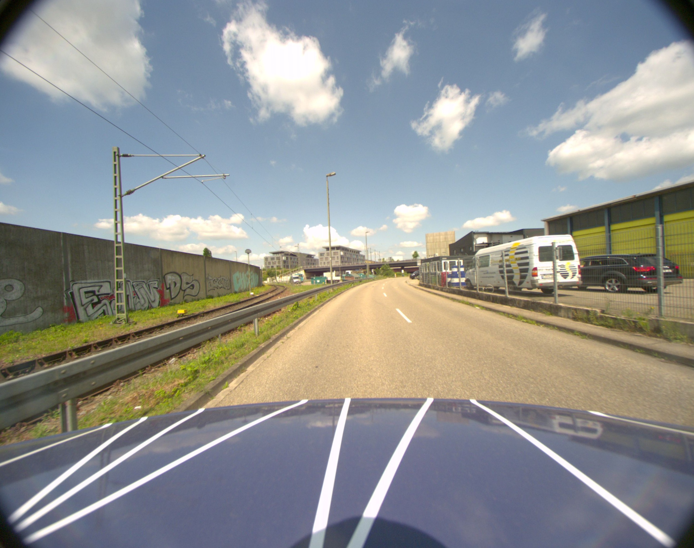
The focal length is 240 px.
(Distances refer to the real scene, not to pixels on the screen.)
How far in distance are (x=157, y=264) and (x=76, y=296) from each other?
5.49m

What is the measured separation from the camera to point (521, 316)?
778 centimetres

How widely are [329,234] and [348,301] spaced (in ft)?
25.2

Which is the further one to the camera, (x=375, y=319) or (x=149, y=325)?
(x=149, y=325)

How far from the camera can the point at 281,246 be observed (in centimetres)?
4221

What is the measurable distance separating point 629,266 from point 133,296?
20521 millimetres

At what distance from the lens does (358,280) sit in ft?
124

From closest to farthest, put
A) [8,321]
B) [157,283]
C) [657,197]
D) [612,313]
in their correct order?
[612,313]
[8,321]
[157,283]
[657,197]

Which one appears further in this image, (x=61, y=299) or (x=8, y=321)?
(x=61, y=299)

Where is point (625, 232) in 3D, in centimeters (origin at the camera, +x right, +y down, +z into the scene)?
(2239, -353, 1969)

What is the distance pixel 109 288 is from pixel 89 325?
247 cm

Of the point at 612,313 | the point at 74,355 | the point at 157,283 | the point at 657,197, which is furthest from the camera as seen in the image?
the point at 657,197

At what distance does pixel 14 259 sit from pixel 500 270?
19863 millimetres

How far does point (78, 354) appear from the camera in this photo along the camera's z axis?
6.20 m

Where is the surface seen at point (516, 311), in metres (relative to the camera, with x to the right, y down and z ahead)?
(6.33, 1.29, 9.15)

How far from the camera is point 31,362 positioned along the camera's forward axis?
6260mm

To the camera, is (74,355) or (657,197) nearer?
(74,355)

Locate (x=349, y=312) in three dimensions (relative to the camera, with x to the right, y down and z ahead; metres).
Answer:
(0.07, 1.59, 10.72)

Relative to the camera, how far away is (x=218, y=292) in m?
24.8

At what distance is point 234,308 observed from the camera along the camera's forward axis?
52.8ft

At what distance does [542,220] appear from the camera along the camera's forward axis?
84.6 ft

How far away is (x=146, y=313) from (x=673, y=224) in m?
34.8

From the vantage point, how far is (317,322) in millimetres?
8708
